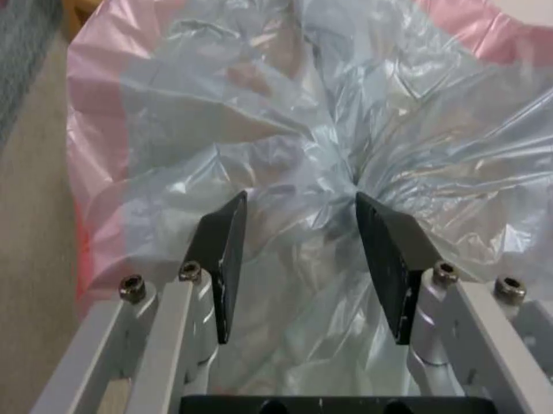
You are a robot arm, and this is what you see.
1. How much distance separates the camera from the bag at pixel <322, 144>? In inches, please. Tell me briefly.
The estimated depth of the bag at pixel <322, 144> from the camera is 5.8 inches.
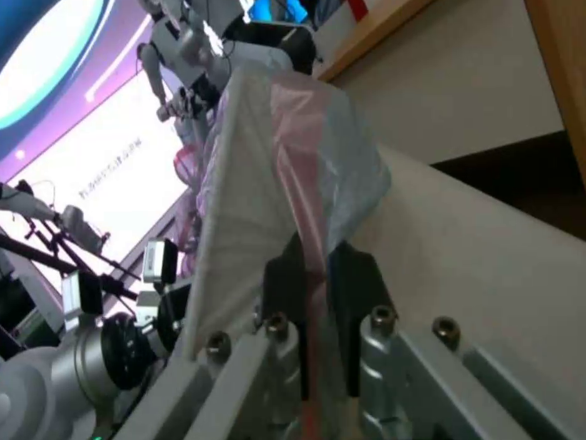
2. How much distance separates the camera from the surface at <490, 46>? In inches, please. Tell me briefly.
The estimated depth of the surface at <490, 46> from the camera is 12.8 inches.
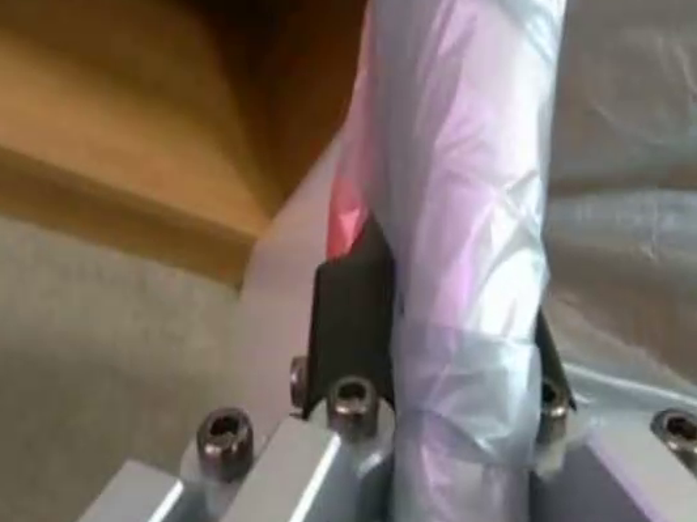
3. How much distance separates the camera from the surface at <319, 11>? In inches, please. Tell me briefly.
The estimated depth of the surface at <319, 11> from the camera is 21.8 inches.
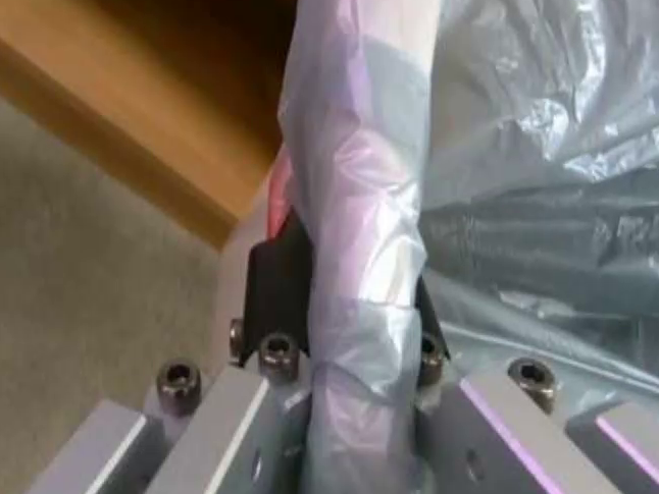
4. How much distance separates the camera from the surface at <172, 279>? In inches, please. Tell me briefly.
The estimated depth of the surface at <172, 279> from the camera is 19.1 inches.
